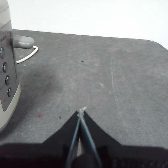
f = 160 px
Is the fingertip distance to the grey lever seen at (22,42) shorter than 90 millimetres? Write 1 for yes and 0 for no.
0
